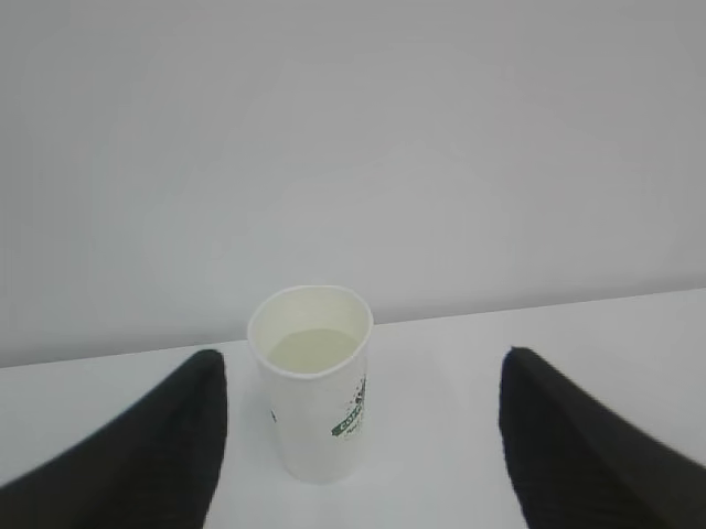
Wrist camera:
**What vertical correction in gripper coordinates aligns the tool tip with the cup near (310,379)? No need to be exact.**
down by 11 centimetres

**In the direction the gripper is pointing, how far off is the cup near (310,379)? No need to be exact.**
about 16 centimetres

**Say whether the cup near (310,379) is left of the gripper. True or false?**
true

